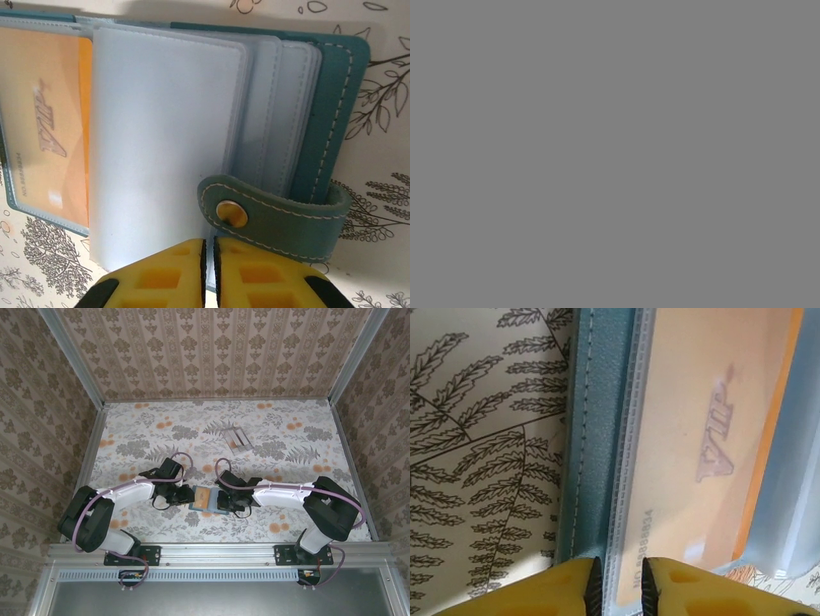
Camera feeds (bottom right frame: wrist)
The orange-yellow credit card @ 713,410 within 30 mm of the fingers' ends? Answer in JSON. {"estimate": false}
